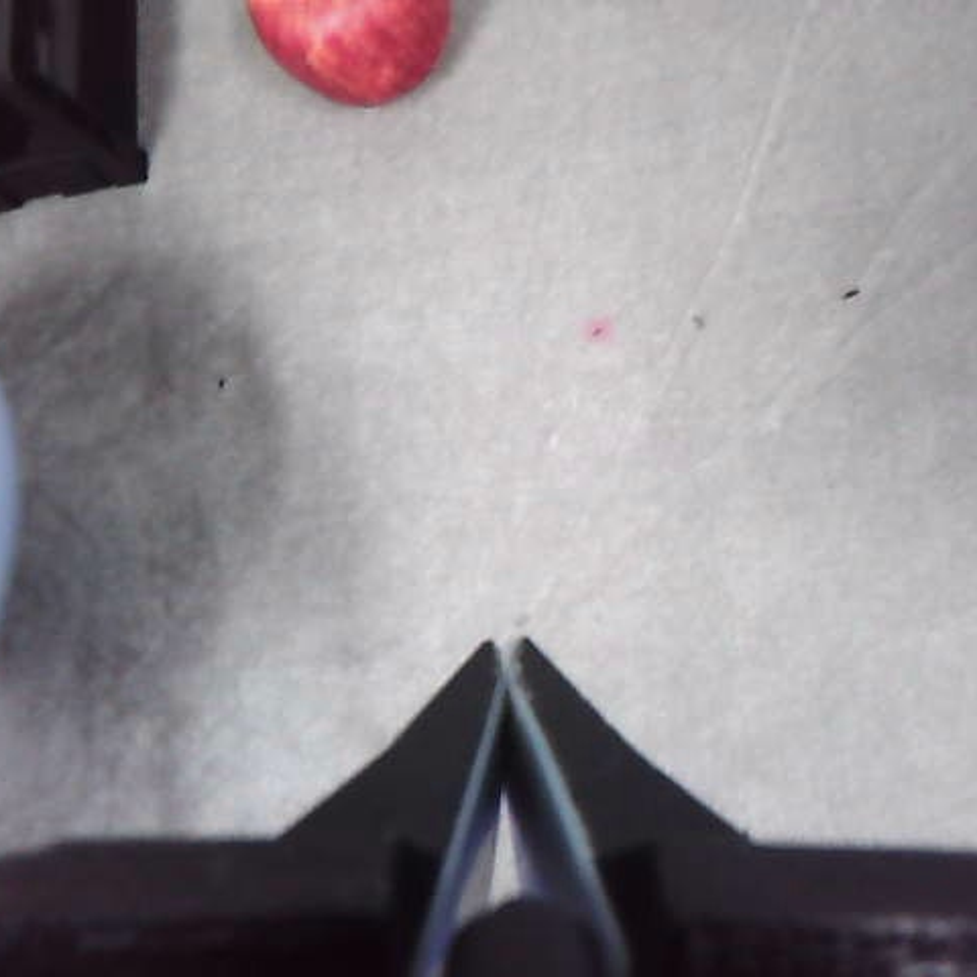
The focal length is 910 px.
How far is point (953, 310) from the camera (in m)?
0.319
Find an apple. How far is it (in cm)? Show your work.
Position in the image: (361, 51)
Edge pixels: (271, 52), (438, 52)
Apparent size = 438 - 271 = 167 px
Physical size ≈ 6.3 cm
Depth = focal length · physical size / apparent size = 910 · 6.3 / 167 = 34.3 cm
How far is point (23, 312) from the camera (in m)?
0.419
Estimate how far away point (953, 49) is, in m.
0.331
